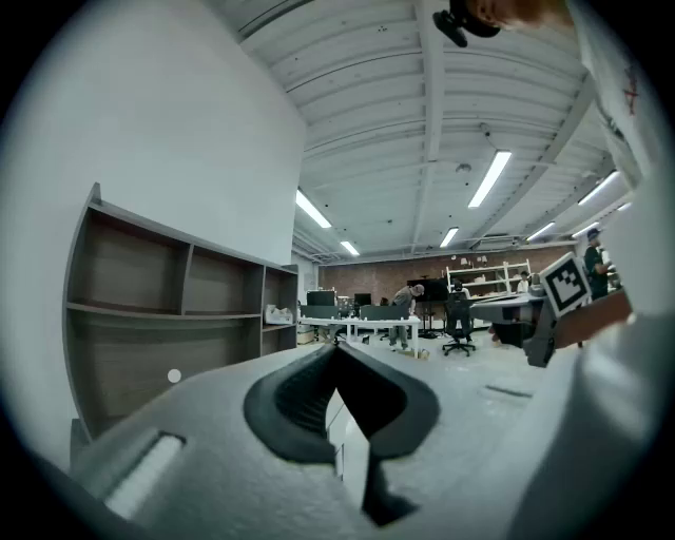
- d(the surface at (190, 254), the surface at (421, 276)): 5.19 m.
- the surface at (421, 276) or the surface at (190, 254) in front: The surface at (190, 254).
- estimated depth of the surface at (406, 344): 2.86 m.
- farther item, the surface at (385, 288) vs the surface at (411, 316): The surface at (385, 288).
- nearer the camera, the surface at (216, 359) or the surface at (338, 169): The surface at (216, 359).
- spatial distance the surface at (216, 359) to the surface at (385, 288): 4.78 m.
